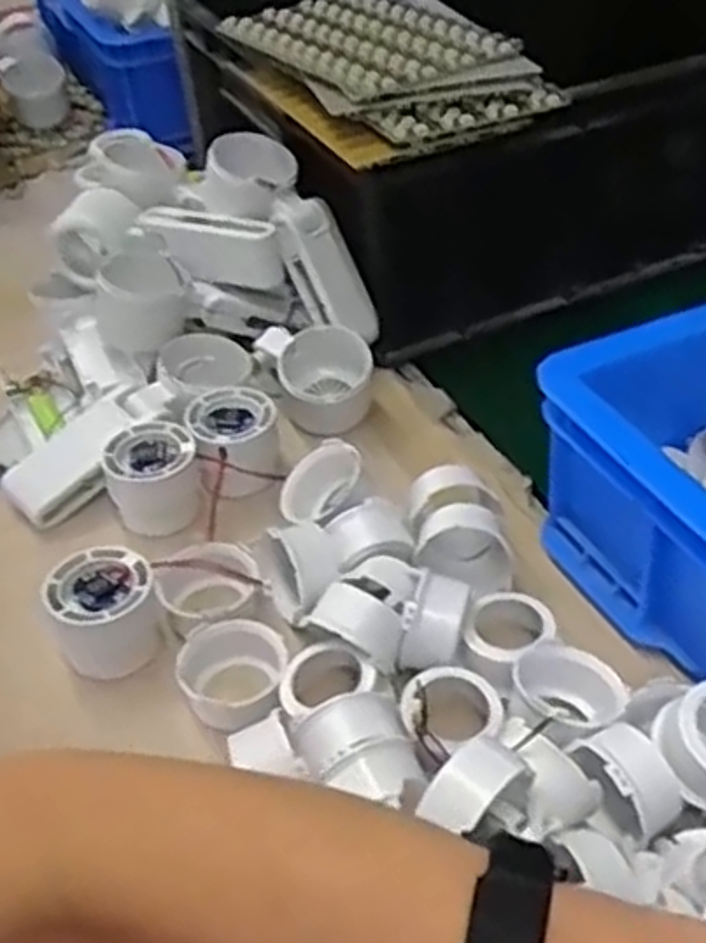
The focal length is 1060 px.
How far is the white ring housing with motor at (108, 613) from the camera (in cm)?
54.7
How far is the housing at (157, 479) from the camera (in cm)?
62.9
